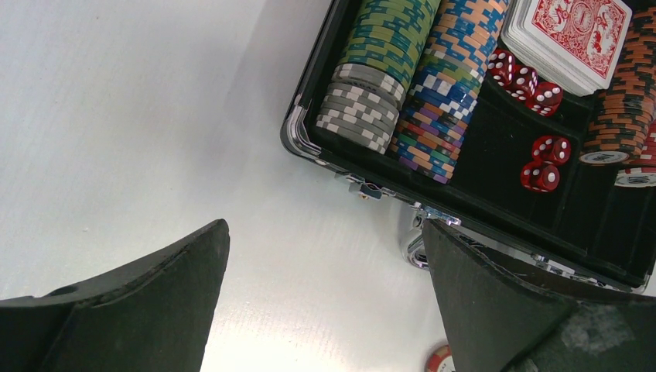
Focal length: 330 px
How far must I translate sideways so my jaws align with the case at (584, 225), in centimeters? 19.2 to the right
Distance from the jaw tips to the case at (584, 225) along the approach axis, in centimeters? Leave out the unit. 5.2
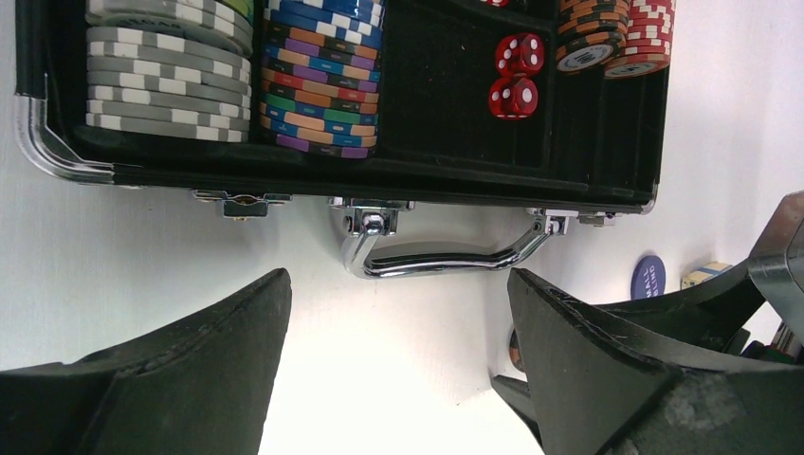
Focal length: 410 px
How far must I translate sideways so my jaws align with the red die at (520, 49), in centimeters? 5.8 to the right
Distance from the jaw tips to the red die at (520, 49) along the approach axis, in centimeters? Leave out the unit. 10.9
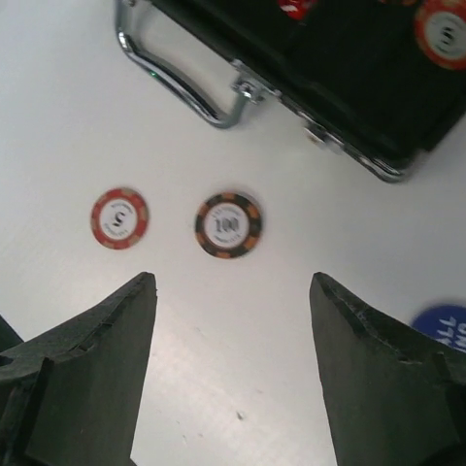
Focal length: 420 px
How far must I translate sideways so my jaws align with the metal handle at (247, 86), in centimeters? 0.7 to the right
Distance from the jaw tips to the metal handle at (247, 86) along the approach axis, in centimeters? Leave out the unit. 12.9
